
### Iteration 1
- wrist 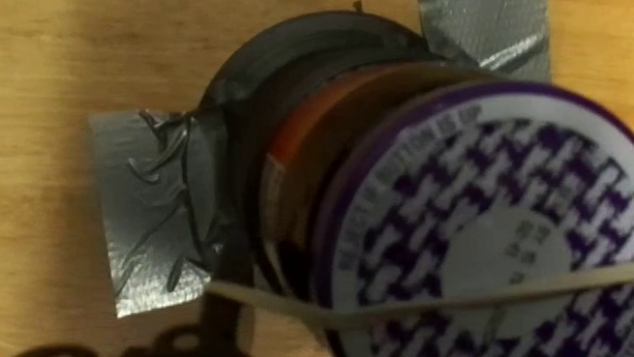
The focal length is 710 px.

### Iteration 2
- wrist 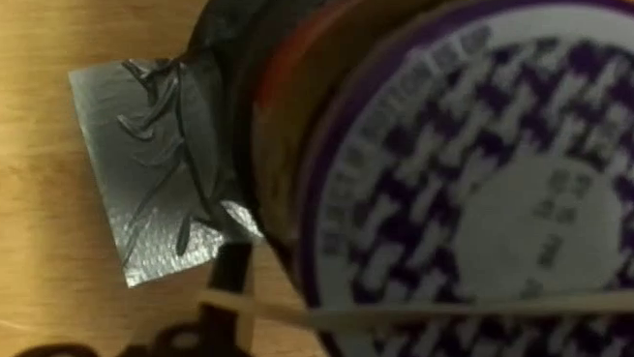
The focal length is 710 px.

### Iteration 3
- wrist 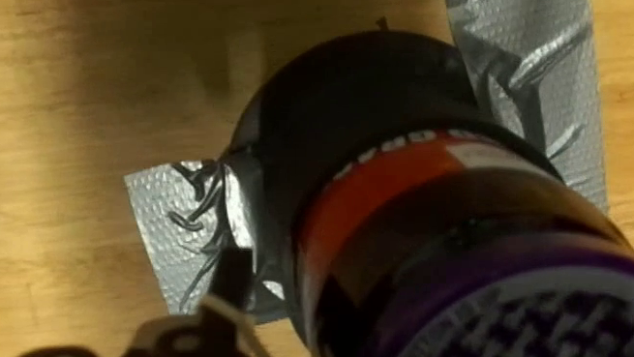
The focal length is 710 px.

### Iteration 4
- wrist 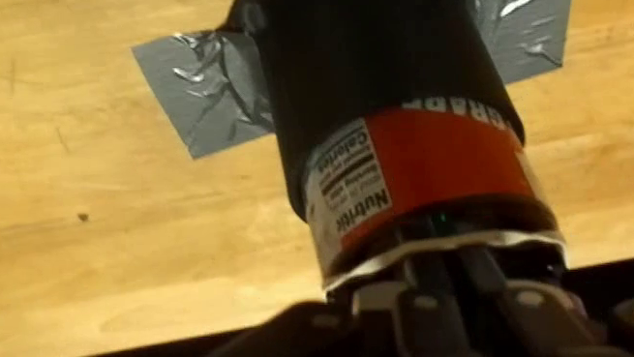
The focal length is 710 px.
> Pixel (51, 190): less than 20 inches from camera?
Yes.
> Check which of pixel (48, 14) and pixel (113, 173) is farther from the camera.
Pixel (113, 173).
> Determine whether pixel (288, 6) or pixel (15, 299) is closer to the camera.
Pixel (288, 6).
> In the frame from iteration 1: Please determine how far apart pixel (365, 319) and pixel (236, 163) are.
4.6 inches.
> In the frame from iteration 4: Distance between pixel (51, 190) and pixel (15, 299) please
4.0 inches.
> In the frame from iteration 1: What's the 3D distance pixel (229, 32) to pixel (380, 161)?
5.5 inches.
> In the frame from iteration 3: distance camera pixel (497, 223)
5.3 inches.
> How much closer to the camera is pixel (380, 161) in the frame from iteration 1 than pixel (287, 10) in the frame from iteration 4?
4.5 inches.
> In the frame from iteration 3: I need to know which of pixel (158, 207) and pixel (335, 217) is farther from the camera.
Pixel (158, 207).
